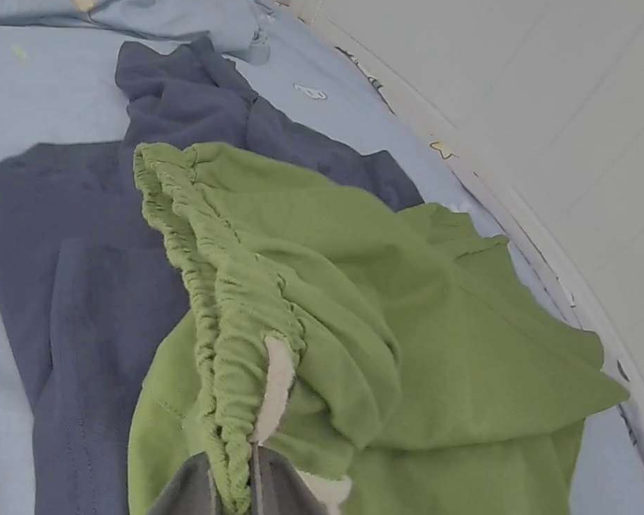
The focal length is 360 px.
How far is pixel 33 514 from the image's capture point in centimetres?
8.6

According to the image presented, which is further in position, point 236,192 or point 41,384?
point 236,192

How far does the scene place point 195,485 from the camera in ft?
0.22

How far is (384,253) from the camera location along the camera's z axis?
0.660 feet

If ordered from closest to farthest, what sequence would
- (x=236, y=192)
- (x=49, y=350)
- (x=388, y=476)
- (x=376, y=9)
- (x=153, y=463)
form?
(x=153, y=463)
(x=49, y=350)
(x=388, y=476)
(x=236, y=192)
(x=376, y=9)

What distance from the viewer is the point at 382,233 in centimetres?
20.4

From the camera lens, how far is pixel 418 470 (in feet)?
0.54

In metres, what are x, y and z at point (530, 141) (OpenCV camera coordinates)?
(0.301, -0.161, 0.488)

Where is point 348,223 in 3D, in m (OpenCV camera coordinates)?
(0.014, -0.018, 0.198)

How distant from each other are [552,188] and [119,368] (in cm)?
54.2

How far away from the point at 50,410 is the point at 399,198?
32.2 cm

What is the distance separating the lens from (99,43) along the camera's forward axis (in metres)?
0.33

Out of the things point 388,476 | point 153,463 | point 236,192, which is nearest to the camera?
point 153,463

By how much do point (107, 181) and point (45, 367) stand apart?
0.12 metres

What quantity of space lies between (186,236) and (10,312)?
9.8cm

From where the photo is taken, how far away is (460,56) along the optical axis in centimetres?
56.1

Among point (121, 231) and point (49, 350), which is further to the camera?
point (121, 231)

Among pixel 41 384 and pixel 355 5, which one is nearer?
pixel 41 384

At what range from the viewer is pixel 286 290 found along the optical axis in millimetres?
122

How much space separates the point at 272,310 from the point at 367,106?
527 mm

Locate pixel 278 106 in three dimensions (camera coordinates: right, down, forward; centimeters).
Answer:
(-4.6, -17.8, 40.9)

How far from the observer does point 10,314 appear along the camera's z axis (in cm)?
12.3

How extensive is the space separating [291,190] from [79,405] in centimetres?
14.8
